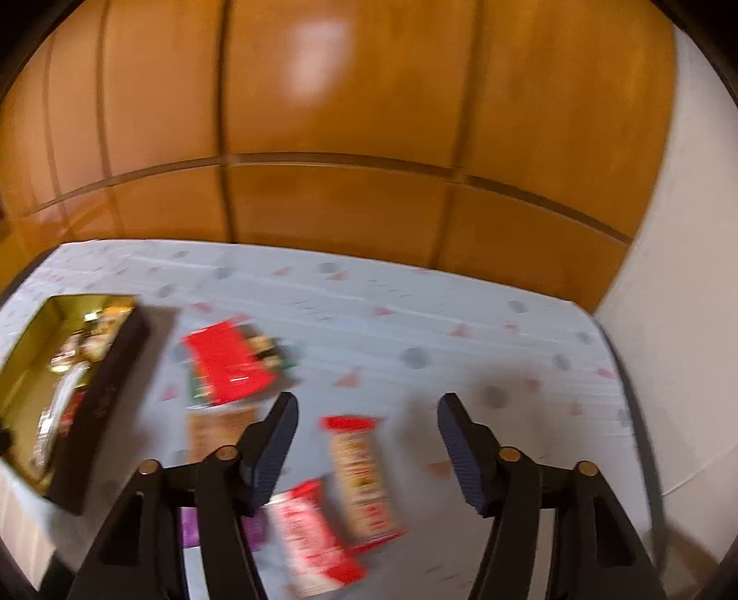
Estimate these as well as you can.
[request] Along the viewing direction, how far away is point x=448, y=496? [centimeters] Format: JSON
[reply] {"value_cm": 21.3}
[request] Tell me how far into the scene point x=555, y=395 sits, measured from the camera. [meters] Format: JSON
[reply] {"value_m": 0.298}
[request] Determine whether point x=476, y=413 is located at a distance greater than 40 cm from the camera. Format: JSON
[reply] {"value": false}
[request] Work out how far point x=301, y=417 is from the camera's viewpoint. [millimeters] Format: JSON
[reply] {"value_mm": 259}
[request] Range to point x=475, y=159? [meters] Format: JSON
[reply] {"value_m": 0.346}
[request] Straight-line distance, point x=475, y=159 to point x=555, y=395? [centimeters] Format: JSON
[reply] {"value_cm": 34.6}
